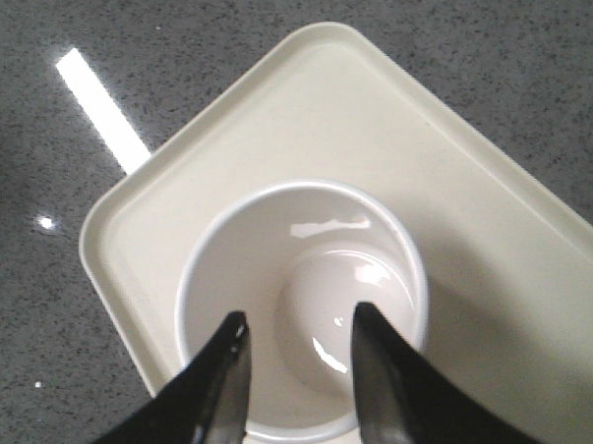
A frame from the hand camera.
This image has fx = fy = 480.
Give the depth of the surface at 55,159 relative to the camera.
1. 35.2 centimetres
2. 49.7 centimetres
1
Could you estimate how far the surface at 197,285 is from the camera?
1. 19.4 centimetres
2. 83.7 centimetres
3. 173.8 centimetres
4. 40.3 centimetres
1
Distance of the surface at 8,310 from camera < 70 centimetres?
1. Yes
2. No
1
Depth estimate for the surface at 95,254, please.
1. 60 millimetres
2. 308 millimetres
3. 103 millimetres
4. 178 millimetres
2
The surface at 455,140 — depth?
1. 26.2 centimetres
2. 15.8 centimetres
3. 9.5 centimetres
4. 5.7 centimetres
1
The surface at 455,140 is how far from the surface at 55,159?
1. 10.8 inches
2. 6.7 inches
1
